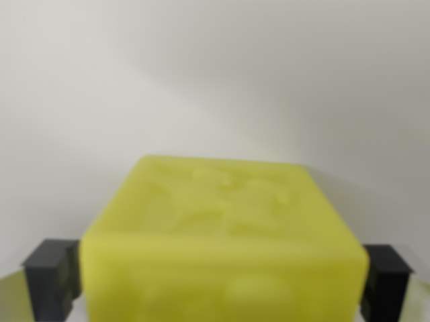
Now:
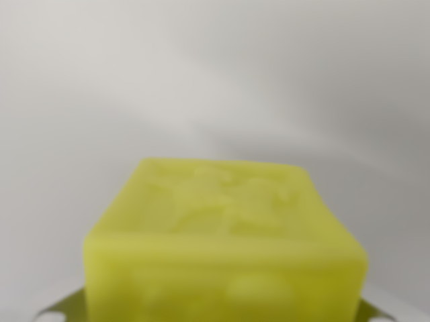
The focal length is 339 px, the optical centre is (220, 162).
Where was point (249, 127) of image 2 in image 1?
[263, 155]
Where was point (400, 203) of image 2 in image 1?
out of view
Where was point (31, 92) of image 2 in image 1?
out of view
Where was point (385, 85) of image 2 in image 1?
out of view
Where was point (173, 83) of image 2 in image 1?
[151, 91]
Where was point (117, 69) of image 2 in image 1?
[67, 70]
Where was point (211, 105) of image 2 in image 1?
[208, 124]
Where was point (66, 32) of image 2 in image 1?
out of view
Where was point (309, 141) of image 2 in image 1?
[350, 175]
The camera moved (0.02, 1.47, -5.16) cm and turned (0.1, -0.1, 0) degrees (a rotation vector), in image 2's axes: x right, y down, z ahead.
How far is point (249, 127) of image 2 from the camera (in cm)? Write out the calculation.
Match in image 1: (263, 155)
Lens distortion: small
Without the rotation = (263, 155) rotated by (-0.1, 0.1, 0) degrees = (264, 156)
Parallax in y = 156 − 127 = 29 px
Pixels from centre = 156 − 162 = -6 px
Depth = (focal length × move down − pixels from centre × move ahead) ÷ parallax = (339 × 1.47 − (-6) × (-5.16)) ÷ 29 = (498.33 − 30.96) ÷ 29 = 467.37 ÷ 29 = 16.1 cm
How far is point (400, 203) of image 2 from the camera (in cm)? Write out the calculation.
Match in image 1: out of view, so can't triangulate
Depth ≈ 17.3 cm
